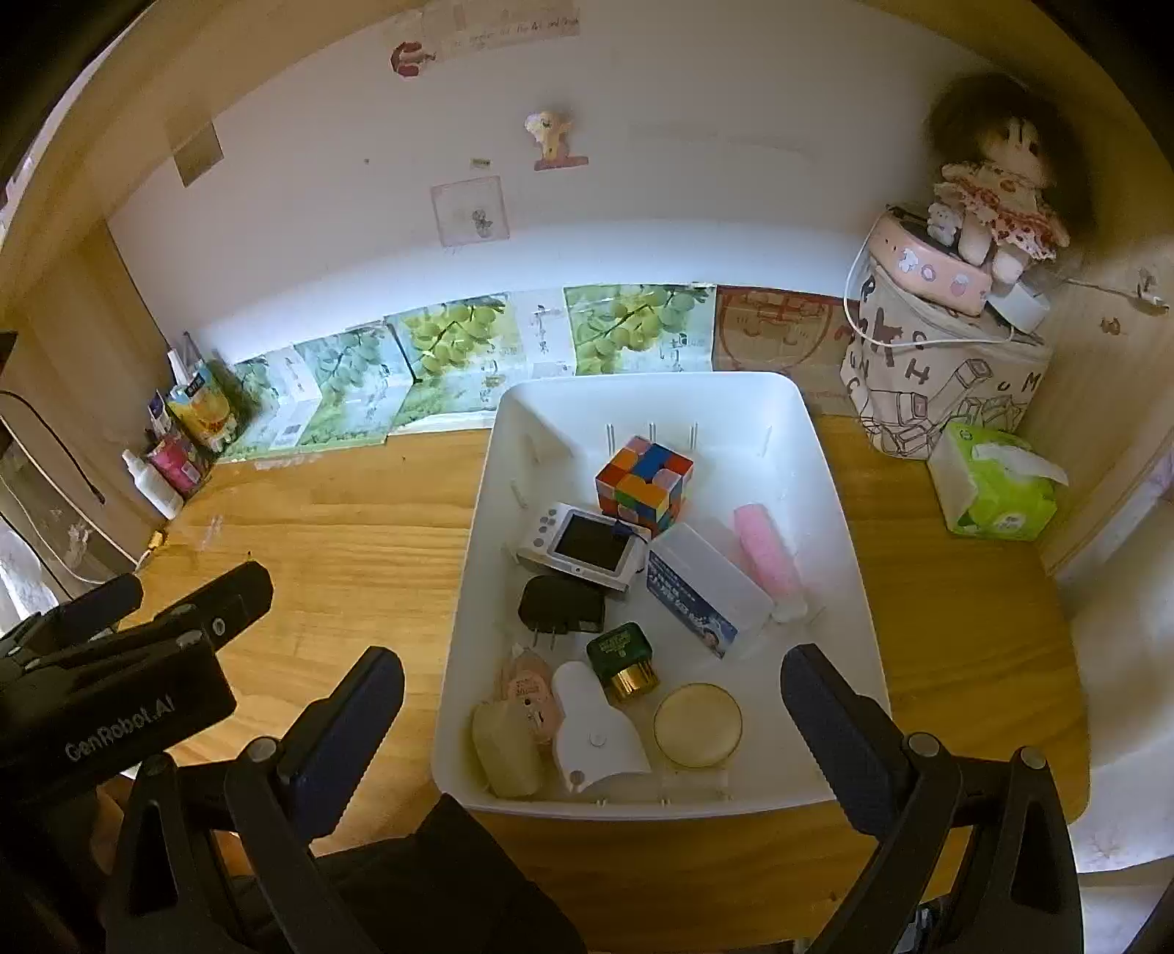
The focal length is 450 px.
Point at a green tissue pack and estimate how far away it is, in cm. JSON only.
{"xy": [980, 472], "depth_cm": 26.8}
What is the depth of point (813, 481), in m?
0.265
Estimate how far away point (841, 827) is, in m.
0.204
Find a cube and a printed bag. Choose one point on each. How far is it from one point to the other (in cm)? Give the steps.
Cube: at (642, 485), depth ≈ 31.0 cm
Printed bag: at (907, 392), depth ≈ 30.4 cm
Difference in the image plane ≈ 24.6 cm
Depth difference = 31.0 - 30.4 = 0.6 cm
Total distance = √(difference in the image plane² + depth difference²) = √(24.6² + 0.6²) = 24.6 cm
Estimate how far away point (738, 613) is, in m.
0.258
